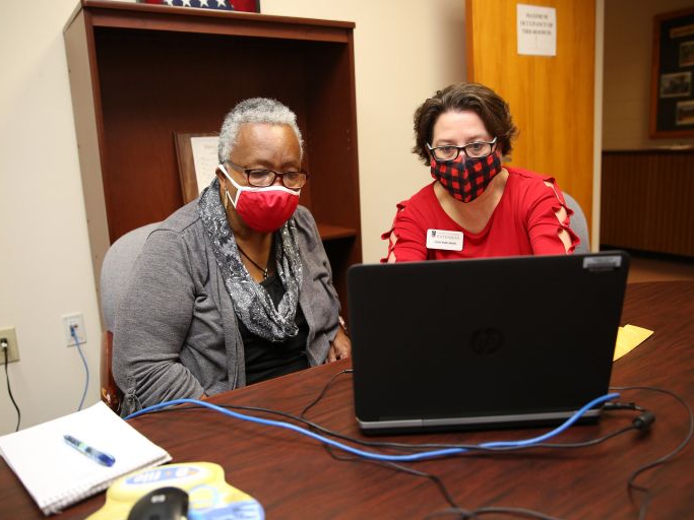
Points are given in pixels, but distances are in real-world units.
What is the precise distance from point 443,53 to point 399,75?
0.30m

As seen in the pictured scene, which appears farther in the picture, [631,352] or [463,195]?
[463,195]

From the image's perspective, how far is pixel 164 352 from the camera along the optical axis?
46.2 inches

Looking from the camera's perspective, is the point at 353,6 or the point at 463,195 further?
the point at 353,6

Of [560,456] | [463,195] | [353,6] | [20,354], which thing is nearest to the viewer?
[560,456]

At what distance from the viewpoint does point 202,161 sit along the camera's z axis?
7.15ft

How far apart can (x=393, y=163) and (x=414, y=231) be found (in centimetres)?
122

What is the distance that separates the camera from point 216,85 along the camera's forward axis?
7.35 ft

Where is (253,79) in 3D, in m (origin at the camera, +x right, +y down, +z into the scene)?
(-0.38, -0.74, 2.33)

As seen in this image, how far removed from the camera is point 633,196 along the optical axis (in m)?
5.19

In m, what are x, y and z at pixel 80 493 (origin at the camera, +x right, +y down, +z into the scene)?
(-0.32, 0.28, 0.67)

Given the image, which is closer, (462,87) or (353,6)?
(462,87)

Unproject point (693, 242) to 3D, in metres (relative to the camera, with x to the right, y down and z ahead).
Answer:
(2.91, -0.15, 4.77)

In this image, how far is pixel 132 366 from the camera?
1137mm

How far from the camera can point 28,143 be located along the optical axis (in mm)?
1893

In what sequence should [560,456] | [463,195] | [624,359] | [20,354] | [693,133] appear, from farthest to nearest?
[693,133]
[20,354]
[463,195]
[624,359]
[560,456]

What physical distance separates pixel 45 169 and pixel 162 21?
0.65 metres

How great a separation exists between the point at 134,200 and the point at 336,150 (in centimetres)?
81

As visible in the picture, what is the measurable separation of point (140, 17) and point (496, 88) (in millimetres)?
1614

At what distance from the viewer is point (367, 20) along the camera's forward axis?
2.60 metres

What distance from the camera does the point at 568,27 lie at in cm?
288

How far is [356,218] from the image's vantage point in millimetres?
2283

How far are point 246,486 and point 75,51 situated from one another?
1630 millimetres
